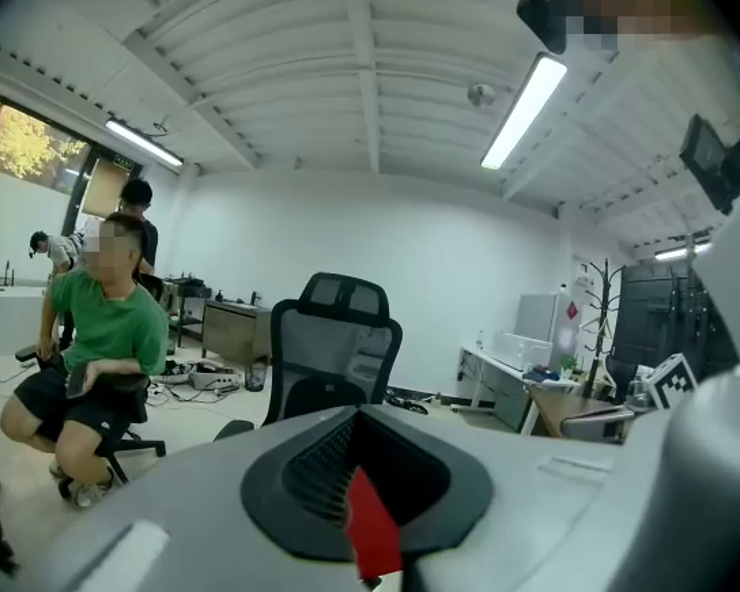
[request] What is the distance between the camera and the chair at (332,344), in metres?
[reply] Around 0.71 meters
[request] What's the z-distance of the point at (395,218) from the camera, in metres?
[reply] Around 2.30 meters
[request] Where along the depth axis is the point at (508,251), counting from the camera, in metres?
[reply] Around 2.23 meters
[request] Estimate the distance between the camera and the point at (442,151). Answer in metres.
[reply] Around 1.98 meters
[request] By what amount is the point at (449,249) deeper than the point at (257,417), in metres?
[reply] Around 0.98 meters
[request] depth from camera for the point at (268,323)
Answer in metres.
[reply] Around 2.18 meters
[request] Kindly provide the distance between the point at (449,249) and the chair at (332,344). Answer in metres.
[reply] Around 1.99 meters
